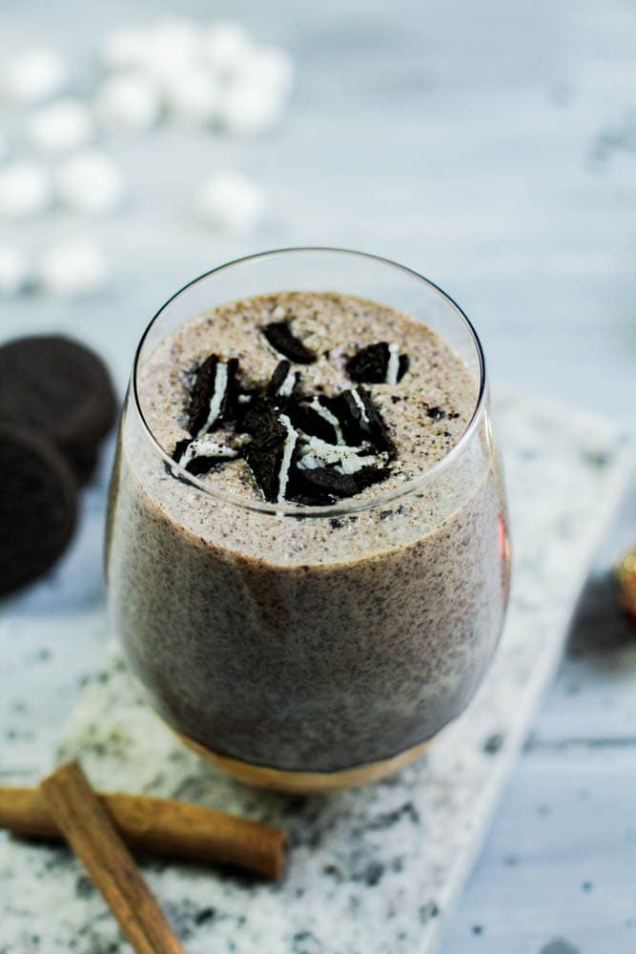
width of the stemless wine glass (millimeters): 84
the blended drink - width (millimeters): 83
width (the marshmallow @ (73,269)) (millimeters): 19
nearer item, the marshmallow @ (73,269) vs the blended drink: blended drink
